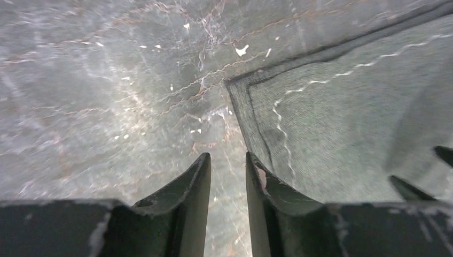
Compute the distance along the gripper's forward axis from the finger tips to the pale stitching at (435, 37). Use cm. Leave out the unit. 12.3
Which way is the pale stitching at (435, 37), left or right of the gripper jaws? right
